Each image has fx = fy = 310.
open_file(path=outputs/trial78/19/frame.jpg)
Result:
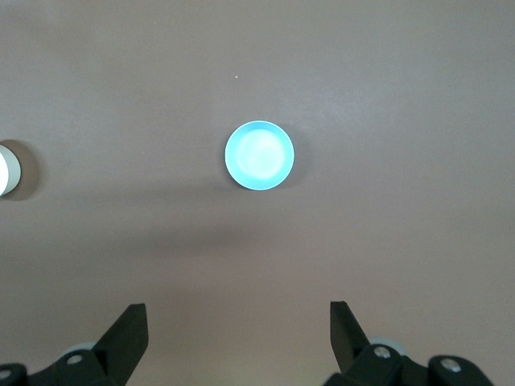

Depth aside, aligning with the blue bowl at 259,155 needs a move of 1.5 centimetres to the right and 8.3 centimetres up.
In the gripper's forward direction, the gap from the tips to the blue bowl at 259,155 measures 42.4 centimetres.
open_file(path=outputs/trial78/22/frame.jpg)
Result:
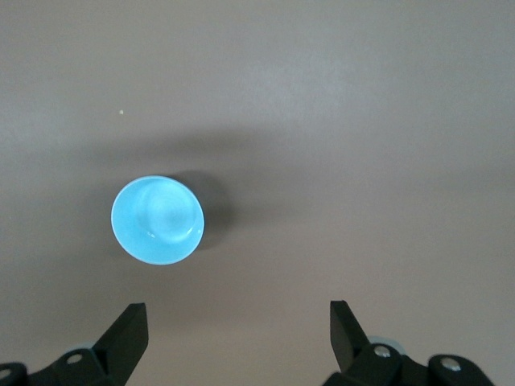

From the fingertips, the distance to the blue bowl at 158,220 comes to 31.4 centimetres.
